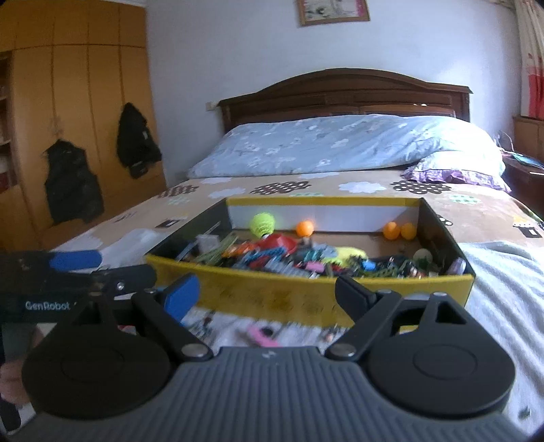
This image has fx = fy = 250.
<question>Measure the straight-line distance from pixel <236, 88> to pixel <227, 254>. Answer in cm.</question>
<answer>Around 209.1 centimetres.</answer>
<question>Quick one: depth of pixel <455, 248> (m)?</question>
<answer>It's about 0.298 metres away.</answer>
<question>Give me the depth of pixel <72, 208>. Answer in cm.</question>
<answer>The depth is 163.2 centimetres.</answer>
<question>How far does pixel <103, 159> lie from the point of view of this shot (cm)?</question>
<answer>The depth is 197.0 centimetres.</answer>
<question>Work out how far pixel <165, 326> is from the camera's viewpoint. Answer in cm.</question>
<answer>The depth is 6.6 centimetres.</answer>
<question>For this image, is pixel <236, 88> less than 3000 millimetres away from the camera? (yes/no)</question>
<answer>Yes.</answer>
